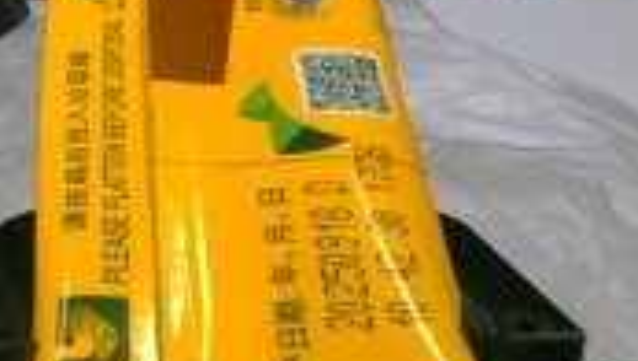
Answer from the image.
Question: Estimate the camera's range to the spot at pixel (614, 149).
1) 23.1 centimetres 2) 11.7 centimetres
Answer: 1

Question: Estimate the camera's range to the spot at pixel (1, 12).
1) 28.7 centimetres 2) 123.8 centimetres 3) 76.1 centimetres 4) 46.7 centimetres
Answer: 1

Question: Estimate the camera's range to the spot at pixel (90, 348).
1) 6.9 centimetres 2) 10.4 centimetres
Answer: 1

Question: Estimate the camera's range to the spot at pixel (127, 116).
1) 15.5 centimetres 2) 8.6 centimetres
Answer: 2

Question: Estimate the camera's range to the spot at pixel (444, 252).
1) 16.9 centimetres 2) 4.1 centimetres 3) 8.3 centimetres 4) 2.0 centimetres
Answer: 3

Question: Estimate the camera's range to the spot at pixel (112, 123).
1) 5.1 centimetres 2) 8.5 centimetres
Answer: 2

